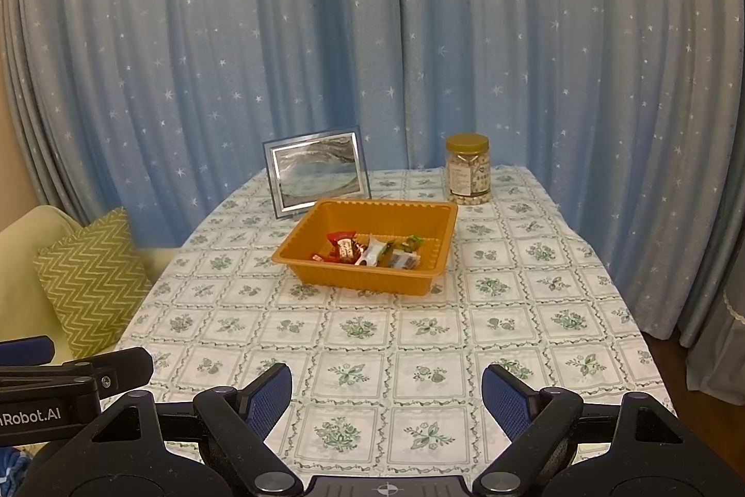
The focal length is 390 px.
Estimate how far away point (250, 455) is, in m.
0.063
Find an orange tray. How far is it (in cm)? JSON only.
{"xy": [358, 280], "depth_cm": 58.9}
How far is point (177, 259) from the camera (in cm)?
73.8
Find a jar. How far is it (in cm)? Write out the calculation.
Location: (467, 170)
Opposite edges: (445, 169), (489, 168)
Apparent size = √((489 − 445)² + (169 − 168)²) = 44 px
True size ≈ 9.5 cm
Distance = focal length × true size ÷ apparent size = 390 × 9.5 ÷ 44 = 84.2 cm
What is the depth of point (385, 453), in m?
0.375
